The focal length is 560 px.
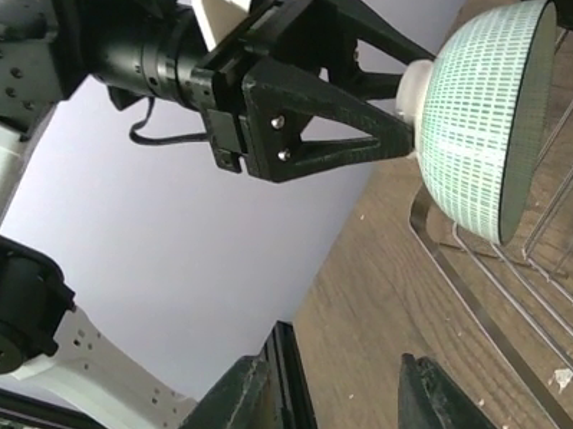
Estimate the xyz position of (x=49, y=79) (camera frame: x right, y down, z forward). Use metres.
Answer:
(-0.135, -0.078, 0.326)

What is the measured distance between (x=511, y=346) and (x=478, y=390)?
44mm

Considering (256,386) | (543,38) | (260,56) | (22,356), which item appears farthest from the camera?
(22,356)

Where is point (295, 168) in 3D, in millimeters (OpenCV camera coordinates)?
(5, -23, 285)

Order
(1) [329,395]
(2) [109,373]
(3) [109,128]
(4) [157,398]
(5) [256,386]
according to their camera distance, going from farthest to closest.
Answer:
(3) [109,128]
(1) [329,395]
(4) [157,398]
(2) [109,373]
(5) [256,386]

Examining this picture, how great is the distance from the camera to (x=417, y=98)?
0.248 metres

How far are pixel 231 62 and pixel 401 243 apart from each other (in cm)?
41.5

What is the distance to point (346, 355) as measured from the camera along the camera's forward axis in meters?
0.652

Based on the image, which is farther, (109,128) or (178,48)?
(109,128)

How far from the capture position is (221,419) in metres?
0.070

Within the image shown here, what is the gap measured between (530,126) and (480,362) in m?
0.256

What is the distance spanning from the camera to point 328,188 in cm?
88.2

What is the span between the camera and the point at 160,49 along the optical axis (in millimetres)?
300

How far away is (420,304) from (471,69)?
36.8cm

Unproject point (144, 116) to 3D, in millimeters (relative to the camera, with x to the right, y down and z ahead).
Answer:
(-201, -140, 809)

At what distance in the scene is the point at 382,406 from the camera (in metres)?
0.534

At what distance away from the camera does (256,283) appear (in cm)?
92.6

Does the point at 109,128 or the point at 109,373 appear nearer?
the point at 109,373

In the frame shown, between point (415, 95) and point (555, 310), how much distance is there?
21.1cm

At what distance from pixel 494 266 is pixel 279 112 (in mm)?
278

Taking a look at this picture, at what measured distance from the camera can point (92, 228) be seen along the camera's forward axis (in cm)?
86.8

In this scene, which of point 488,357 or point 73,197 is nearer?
point 488,357

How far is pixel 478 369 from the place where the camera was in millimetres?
425
